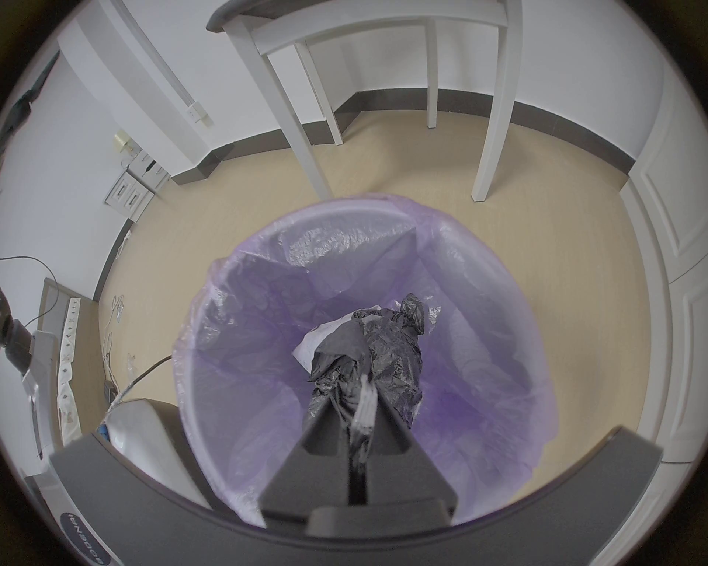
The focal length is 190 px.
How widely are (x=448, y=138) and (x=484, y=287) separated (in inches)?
25.22

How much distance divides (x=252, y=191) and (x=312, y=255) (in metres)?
0.653

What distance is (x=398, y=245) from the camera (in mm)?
120

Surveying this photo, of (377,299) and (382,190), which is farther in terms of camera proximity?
(382,190)

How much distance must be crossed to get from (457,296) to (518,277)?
31.3 centimetres

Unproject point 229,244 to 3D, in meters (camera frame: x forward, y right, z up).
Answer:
(0.524, -0.386, 0.124)

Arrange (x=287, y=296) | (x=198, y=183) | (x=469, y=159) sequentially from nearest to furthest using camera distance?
1. (x=287, y=296)
2. (x=469, y=159)
3. (x=198, y=183)

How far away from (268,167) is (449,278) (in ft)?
2.653

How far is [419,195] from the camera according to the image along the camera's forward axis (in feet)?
1.343

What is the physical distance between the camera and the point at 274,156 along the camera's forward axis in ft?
2.207

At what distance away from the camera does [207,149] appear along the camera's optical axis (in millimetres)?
769

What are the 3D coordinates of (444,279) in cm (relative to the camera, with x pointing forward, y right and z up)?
(10.6, 5.4, 0.3)

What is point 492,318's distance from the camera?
0.085 meters

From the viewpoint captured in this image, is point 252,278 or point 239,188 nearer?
point 252,278

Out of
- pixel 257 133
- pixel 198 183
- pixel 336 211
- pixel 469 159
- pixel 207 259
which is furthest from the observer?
pixel 198 183

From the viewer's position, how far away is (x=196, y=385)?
0.106 m

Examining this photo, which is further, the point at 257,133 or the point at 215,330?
the point at 257,133

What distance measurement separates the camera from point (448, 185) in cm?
40.2

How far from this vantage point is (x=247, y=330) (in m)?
0.152

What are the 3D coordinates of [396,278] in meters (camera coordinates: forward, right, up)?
(0.139, 0.032, 0.004)

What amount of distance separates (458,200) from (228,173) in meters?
0.998

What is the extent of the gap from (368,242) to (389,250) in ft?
0.051

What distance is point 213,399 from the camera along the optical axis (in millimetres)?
111
